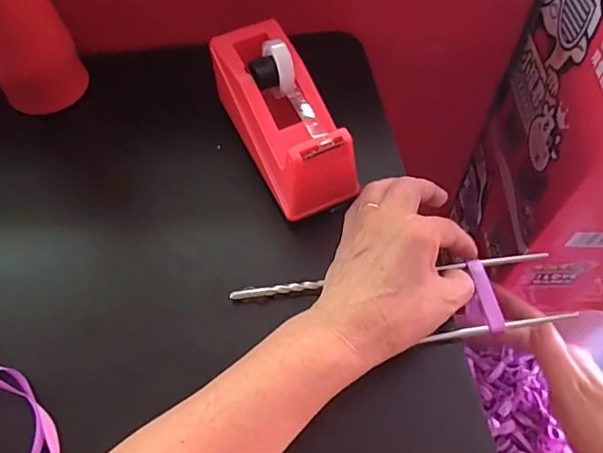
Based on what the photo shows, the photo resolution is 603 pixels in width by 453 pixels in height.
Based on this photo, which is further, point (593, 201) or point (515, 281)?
point (515, 281)

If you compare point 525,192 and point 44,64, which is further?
point 525,192

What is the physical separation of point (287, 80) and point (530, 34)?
0.34 metres

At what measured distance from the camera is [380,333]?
0.27m

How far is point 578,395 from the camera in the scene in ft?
1.09

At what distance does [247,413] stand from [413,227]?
14.3 cm

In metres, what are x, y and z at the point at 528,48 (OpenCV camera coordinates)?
(0.252, -0.198, 0.549)

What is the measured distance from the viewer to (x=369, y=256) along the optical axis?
30.1 centimetres

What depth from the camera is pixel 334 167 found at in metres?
0.34

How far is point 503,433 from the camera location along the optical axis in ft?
2.15

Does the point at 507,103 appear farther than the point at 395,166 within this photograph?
Yes

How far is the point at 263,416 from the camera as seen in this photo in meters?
0.25

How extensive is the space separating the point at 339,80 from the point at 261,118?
5.29 inches

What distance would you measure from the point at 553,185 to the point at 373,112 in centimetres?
18.9

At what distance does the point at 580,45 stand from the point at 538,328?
266mm

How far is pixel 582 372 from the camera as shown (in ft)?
1.13

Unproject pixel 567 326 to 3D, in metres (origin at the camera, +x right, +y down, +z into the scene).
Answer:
(0.394, 0.148, 0.732)

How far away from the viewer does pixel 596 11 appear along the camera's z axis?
42.0 centimetres

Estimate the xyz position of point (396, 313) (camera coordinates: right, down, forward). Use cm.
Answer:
(5.3, 4.9, 27.6)

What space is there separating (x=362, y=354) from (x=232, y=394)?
0.239 ft

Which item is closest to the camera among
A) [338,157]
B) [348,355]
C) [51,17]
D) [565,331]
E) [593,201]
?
[348,355]

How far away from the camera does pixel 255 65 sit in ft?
1.19

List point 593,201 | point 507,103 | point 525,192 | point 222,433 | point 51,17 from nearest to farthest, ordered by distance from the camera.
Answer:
point 222,433 → point 51,17 → point 593,201 → point 525,192 → point 507,103
